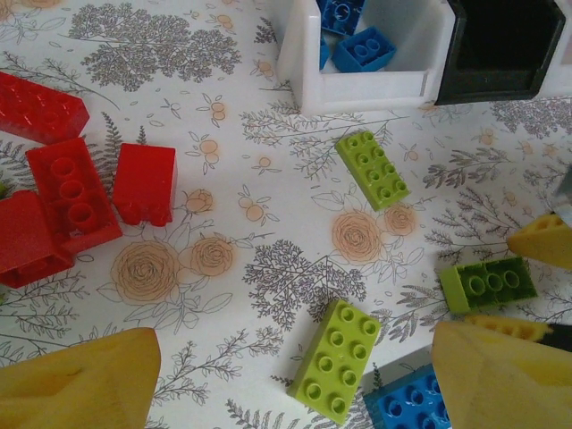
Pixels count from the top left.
To touch the lime green lego at x=331, y=371, would the camera have to travel farther than the blue lego at x=368, y=51 is from it?
=> no
A rangefinder aimed at the blue lego at x=368, y=51 accidentally measured the lime green lego at x=331, y=371 instead. Is the resulting reading for the blue lego at x=368, y=51 too low or too high?
=> too low
